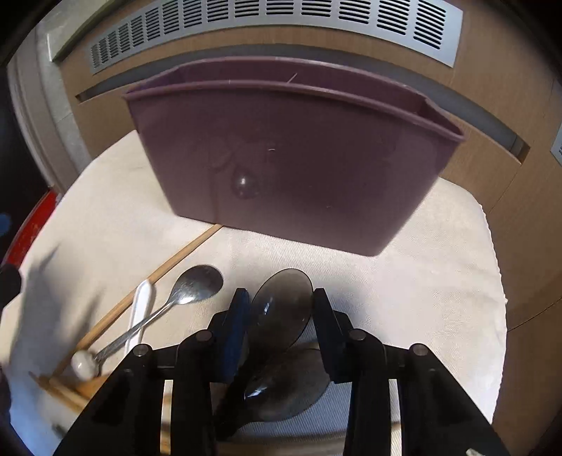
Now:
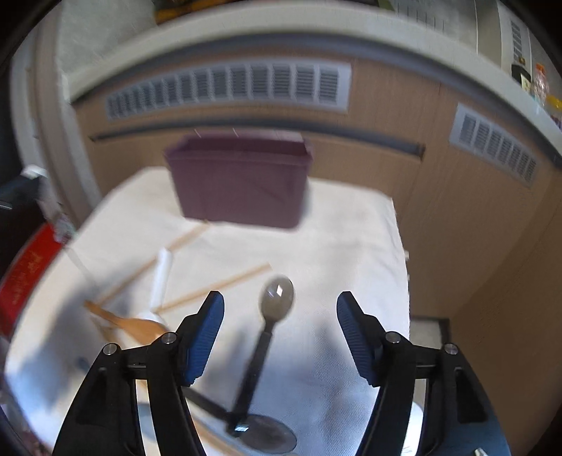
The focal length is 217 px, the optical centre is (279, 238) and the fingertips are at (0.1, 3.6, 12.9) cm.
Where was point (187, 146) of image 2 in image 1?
[177, 74]
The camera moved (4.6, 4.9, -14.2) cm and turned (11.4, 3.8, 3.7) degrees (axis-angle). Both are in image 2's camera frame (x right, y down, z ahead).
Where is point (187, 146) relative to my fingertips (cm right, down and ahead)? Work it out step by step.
Same point in image 1: (177, 74)
Lens distortion: large, but it has little effect on this depth
With the camera's turn undone = (177, 74) rotated by (-11.4, -3.8, -3.7) degrees = (164, 136)
Disparity in x = 164 − 187 = -23 px
Pixels from centre = 164 − 279 = -115 px
Depth = (focal length × move right − pixels from centre × move ahead) ÷ disparity = (217 × 4.6 − (-115) × (-14.2)) ÷ (-23) = (998.2 − 1633) ÷ (-23) = -634.8 ÷ (-23) = 27.6 cm
Right of the camera ≈ -13.5 cm
Down from the camera ≈ -13.5 cm
Offset = (right, down, depth) − fingertips = (-13.5, -13.5, 27.6) − (0.1, 3.6, 12.9) = (-13.6, -17.1, 14.7) cm
Would the fingertips close on that exact spot? no
